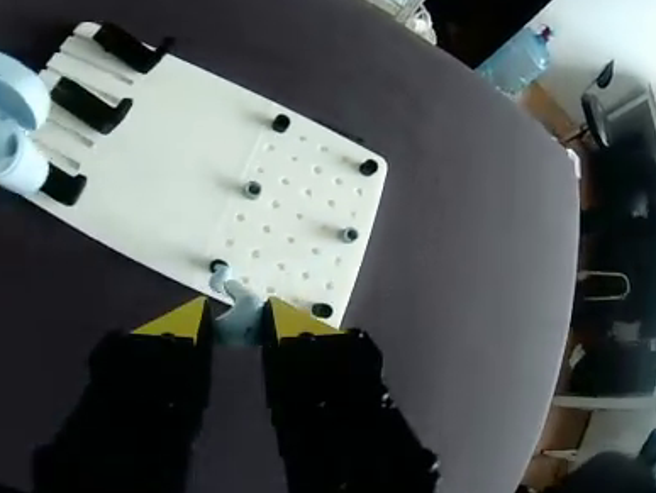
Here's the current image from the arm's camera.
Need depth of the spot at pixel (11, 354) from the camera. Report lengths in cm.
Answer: About 17.3 centimetres.
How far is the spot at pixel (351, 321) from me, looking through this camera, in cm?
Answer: About 28.0 centimetres.
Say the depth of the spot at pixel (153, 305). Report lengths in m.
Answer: About 0.222 metres.
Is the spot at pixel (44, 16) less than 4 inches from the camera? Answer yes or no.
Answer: No.
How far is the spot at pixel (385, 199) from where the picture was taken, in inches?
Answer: About 12.1 inches.
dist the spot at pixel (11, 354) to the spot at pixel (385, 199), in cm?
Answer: About 32.3 centimetres.
